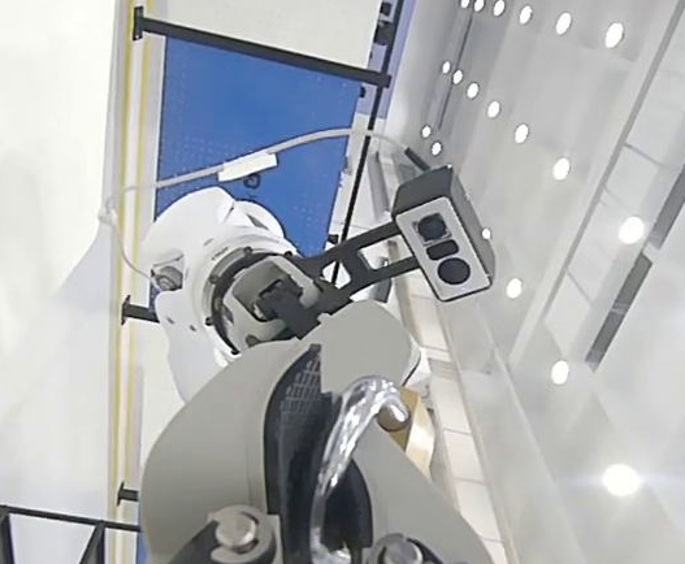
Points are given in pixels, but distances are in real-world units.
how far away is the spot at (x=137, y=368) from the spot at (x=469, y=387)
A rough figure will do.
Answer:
approx. 13 feet
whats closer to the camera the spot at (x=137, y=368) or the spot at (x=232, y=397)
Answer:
the spot at (x=232, y=397)
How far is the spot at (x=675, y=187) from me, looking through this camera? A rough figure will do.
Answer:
approx. 16 feet
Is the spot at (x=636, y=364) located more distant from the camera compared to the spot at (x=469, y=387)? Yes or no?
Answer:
no
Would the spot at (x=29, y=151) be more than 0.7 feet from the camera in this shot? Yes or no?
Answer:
yes
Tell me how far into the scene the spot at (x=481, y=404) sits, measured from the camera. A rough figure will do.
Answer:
approx. 21 feet
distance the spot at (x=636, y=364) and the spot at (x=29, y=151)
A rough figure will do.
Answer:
approx. 17 feet
